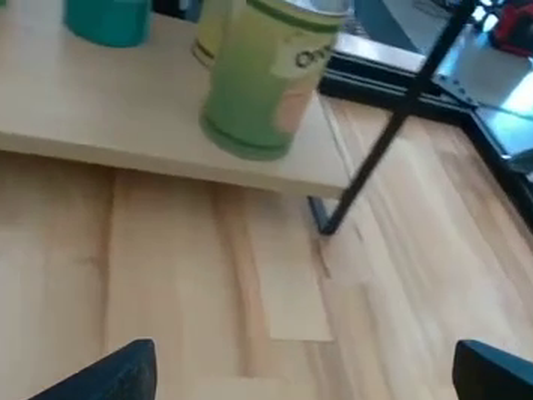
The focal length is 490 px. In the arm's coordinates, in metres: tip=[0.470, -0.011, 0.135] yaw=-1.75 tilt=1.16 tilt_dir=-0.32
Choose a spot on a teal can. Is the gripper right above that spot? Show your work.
Teal can: pixel (108, 21)
Going straight down, the gripper lands: below the image
Gap right in the image ≈ -0.110 m
Gap up in the image ≈ 0.309 m
Image right, in the arm's axes = (cos(yaw), sin(yaw)) = (cos(-1.75), sin(-1.75)) = (-0.178, -0.984)
Image up, in the arm's axes = (-sin(yaw), cos(yaw)) = (0.984, -0.178)
Move = gap right · image right + gap up · image up = -0.110 · (-0.178, -0.984) + 0.309 · (0.984, -0.178) = (0.324, 0.053) m
Target = tip + move = (0.470, -0.011) + (0.324, 0.053) = (0.794, 0.042) m
Length of the move = √(0.324² + 0.053²) = 0.328 m
Lined up (within 0.02 m)? 0.328 ≥ 0.02, so no
